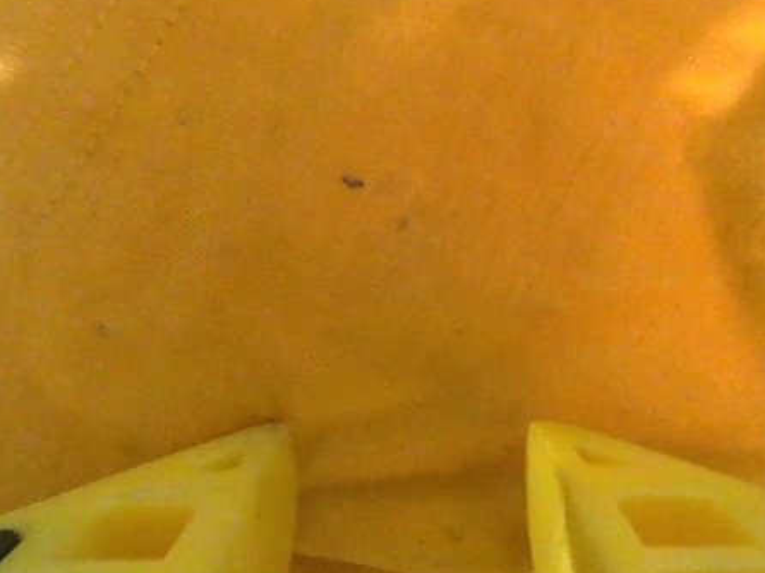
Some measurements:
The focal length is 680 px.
Could you estimate how far the orange cloth at pixel <407, 129> is from the fingertips of the gripper (meters)? approx. 0.045 m
